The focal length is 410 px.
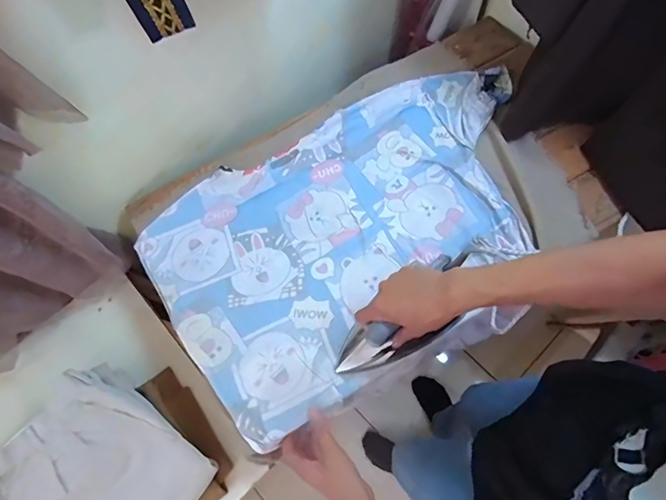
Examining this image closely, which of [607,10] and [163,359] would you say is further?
[163,359]

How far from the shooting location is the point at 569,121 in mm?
680

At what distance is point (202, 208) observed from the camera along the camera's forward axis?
0.716 metres

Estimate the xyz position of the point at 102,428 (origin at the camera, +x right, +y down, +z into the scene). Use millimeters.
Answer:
(-359, 278, 637)

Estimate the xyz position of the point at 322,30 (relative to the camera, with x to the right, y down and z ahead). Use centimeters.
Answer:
(-2.2, -47.7, 88.9)

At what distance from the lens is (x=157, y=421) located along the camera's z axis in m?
0.651

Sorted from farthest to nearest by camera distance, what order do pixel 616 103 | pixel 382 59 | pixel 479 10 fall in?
1. pixel 382 59
2. pixel 479 10
3. pixel 616 103

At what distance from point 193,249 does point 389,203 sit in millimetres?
340

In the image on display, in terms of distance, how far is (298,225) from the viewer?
0.690 metres

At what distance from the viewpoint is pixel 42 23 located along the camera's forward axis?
467 millimetres

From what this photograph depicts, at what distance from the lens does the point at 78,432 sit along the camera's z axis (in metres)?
0.634

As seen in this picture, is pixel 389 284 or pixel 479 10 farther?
pixel 479 10

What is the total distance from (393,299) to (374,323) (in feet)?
0.132

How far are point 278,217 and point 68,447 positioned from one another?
47.9 cm

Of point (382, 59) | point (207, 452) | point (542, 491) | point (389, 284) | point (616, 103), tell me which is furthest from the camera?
point (382, 59)

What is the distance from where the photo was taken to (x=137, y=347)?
2.504 ft

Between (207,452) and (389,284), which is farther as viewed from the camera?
(207,452)

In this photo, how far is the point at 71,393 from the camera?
65.3 cm

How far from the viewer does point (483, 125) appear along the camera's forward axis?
709 mm

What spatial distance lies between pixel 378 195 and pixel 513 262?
29.5cm

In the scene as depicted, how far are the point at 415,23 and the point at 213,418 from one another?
91.3 centimetres

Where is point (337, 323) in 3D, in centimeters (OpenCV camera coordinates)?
(0.8, 11.3, 63.1)

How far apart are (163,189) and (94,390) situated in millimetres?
348
